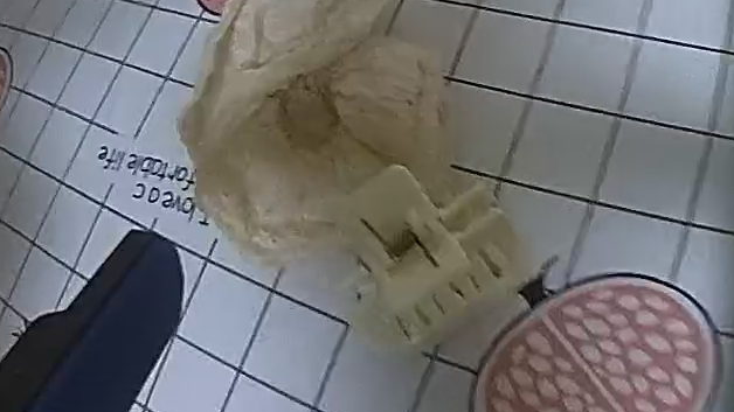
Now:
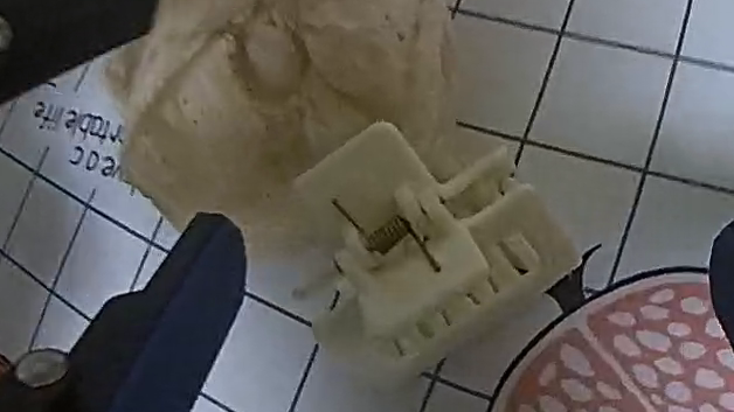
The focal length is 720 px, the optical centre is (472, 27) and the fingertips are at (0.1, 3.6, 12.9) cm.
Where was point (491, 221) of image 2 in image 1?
[473, 235]
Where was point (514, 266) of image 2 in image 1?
[492, 270]
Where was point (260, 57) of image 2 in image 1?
[299, 116]
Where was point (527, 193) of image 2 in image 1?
[499, 216]
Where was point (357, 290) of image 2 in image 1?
[377, 286]
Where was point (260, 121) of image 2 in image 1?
[301, 164]
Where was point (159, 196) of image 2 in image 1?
[219, 223]
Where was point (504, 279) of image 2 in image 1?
[484, 280]
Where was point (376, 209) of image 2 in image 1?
[394, 226]
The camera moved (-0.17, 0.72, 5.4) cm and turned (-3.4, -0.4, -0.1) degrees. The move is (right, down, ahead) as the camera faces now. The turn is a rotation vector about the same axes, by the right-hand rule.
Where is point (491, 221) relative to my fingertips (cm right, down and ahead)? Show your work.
Match in image 1: (473, 235)
Lens distortion: too large to triangulate
Depth by eye ~ 12.5 cm
Right of the camera = (x - centre x) * depth / focal length = (491 - 472) * 12.5 / 720 = 0.3 cm
Down from the camera = (y - centre y) * depth / focal length = (221 - 27) * 12.5 / 720 = 3.4 cm
From the fingertips = (right, down, depth) - fingertips = (0.3, 3.4, 12.5) - (0.1, 3.6, 12.9) = (0.2, -0.2, -0.4) cm
Would the fingertips close on that exact spot? yes
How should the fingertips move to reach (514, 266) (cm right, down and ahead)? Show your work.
Match in image 1: (492, 270)
Lens distortion: too large to triangulate
Depth by eye ~ 13.2 cm
Right of the camera ~ 0.8 cm
Down from the camera ~ 4.6 cm
From the fingertips = (right, down, depth) - fingertips = (0.8, 4.6, 13.2) - (0.1, 3.6, 12.9) = (0.7, 1.0, 0.3) cm
Would the fingertips close on that exact spot? yes
